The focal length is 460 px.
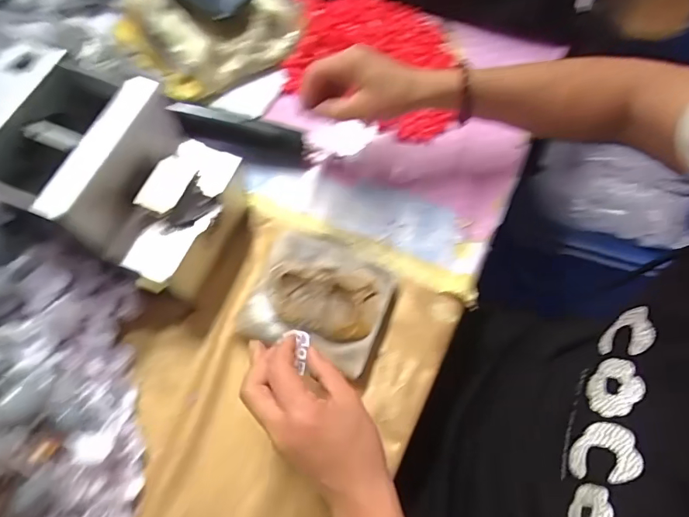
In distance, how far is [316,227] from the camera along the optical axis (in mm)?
472

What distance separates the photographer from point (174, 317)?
43.4cm

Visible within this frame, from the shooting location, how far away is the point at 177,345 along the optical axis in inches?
16.56

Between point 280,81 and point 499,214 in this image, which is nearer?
point 499,214

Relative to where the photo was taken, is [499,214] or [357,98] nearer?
[357,98]

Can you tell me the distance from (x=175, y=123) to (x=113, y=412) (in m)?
0.251

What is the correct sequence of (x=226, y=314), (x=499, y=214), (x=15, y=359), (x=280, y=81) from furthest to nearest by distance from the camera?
(x=280, y=81), (x=499, y=214), (x=226, y=314), (x=15, y=359)

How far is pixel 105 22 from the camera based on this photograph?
563 mm

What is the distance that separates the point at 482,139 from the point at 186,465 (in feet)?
1.439

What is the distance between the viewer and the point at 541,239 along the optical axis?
100.0 centimetres

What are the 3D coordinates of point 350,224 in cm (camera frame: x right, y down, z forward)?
(0.6, -3.4, 47.4)

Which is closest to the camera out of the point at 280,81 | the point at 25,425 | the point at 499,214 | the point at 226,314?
the point at 25,425

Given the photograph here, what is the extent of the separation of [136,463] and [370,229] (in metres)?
0.292

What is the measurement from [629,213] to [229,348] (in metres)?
0.829

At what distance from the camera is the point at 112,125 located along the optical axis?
0.350m

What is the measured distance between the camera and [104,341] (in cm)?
39.3

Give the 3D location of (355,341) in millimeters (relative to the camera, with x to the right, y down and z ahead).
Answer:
(10, 71, 399)

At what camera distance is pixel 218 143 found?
48.3cm

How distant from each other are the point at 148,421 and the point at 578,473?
0.326 metres

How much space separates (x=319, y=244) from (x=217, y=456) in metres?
0.203

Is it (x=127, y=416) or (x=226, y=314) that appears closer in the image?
(x=127, y=416)

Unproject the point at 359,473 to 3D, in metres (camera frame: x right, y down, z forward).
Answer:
(0.010, 0.138, 0.298)

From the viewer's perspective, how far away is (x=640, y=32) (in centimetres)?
116.5
